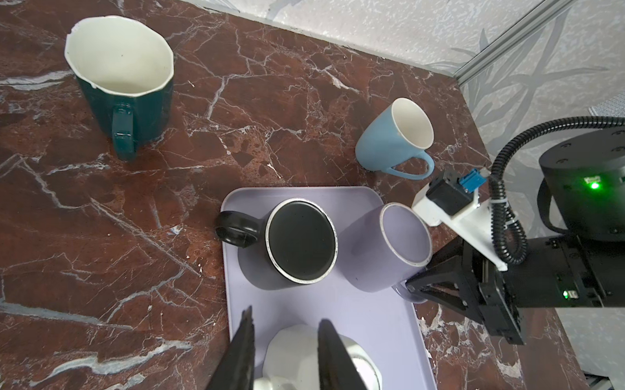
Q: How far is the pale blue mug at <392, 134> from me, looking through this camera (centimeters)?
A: The pale blue mug at <392, 134> sits about 39.9cm away.
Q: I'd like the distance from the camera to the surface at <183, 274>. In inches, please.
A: About 11.2in.
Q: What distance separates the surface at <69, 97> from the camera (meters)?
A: The surface at <69, 97> sits about 0.280m away.
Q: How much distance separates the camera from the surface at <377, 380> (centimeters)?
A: I'd say 23.5cm.
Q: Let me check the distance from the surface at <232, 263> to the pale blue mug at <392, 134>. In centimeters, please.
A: Just about 28.0cm.
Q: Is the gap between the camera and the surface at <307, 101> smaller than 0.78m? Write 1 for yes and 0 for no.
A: 1
